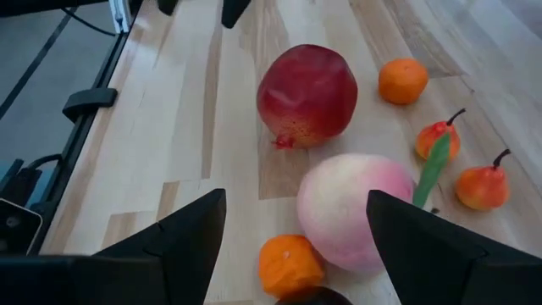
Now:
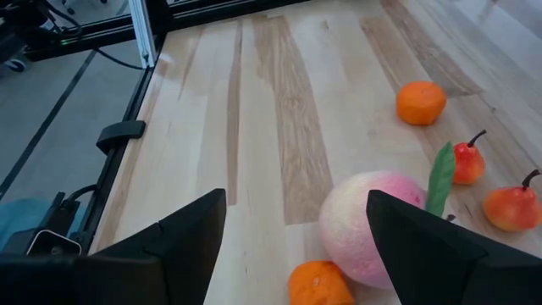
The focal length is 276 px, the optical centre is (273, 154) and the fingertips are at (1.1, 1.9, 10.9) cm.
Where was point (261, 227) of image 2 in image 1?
[234, 201]
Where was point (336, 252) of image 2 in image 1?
[316, 235]
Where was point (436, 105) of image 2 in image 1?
[418, 84]
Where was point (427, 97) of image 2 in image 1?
[409, 76]
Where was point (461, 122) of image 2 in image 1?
[441, 102]
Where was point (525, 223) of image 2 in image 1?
[493, 202]
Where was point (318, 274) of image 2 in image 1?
[288, 247]
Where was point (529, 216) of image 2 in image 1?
[497, 196]
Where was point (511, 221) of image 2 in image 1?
[481, 200]
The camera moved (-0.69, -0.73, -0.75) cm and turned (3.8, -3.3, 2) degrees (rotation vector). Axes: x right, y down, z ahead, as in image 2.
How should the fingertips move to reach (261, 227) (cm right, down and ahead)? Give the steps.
In image 1: (234, 201)
Lens distortion: small
Corrected for the turn = (234, 201) rotated by (-3.8, 3.3, -2) degrees = (252, 221)
Shift in x = 252 − 261 = -9 px, too small to triangulate
Depth by eye ≈ 23.5 cm
Right of the camera = (x − centre x) × depth / focal length = (261 − 273) × 23.5 / 276 = -1.0 cm
Down from the camera = (y − centre y) × depth / focal length = (227 − 154) × 23.5 / 276 = 6.2 cm
Offset = (right, down, depth) − fingertips = (-1.0, 6.2, 23.5) − (1.1, 1.9, 10.9) = (-2.1, 4.3, 12.6) cm
Between the fingers? no
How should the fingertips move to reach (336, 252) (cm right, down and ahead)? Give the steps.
In image 1: (316, 235)
Lens distortion: small
Corrected for the turn = (316, 235) rotated by (-3.8, 3.3, -2) degrees = (337, 254)
Shift in y = 254 − 252 = 2 px, too small to triangulate
Depth by eye ≈ 16.5 cm
Right of the camera = (x − centre x) × depth / focal length = (336 − 273) × 16.5 / 276 = 3.8 cm
Down from the camera = (y − centre y) × depth / focal length = (252 − 154) × 16.5 / 276 = 5.9 cm
Offset = (right, down, depth) − fingertips = (3.8, 5.9, 16.5) − (1.1, 1.9, 10.9) = (2.7, 4.0, 5.6) cm
Between the fingers? no
